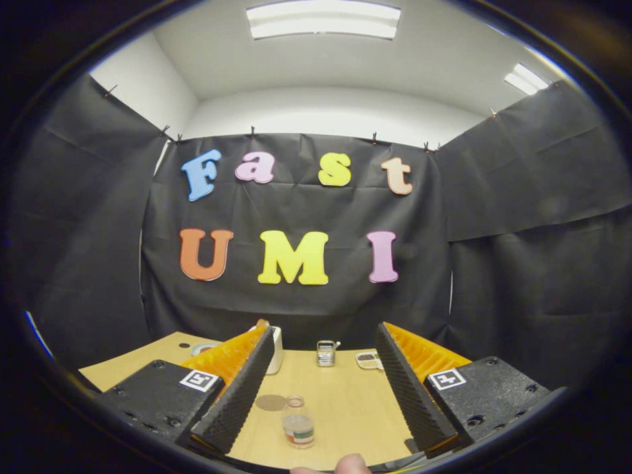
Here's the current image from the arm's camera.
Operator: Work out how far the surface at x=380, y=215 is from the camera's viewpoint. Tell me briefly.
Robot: Around 113.5 cm.
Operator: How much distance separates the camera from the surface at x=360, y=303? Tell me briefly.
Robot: Roughly 98.8 cm.
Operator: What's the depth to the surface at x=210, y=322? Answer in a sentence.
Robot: The depth is 95.7 cm.
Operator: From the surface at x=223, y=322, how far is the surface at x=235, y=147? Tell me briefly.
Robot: Best guess: 125.8 cm.
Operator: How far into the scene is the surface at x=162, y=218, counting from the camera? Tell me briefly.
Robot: Looks like 112.2 cm.
